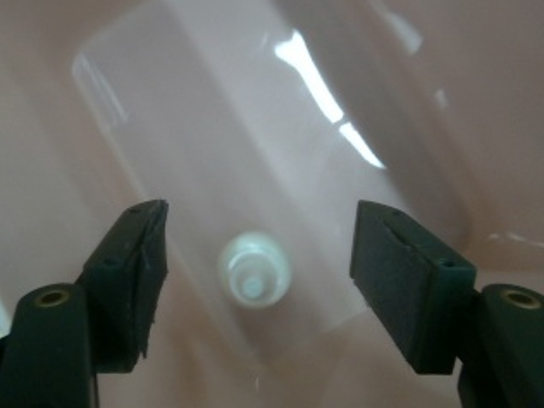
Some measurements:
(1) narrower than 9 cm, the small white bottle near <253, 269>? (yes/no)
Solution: yes
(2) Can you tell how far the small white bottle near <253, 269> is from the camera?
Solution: 0.201 m
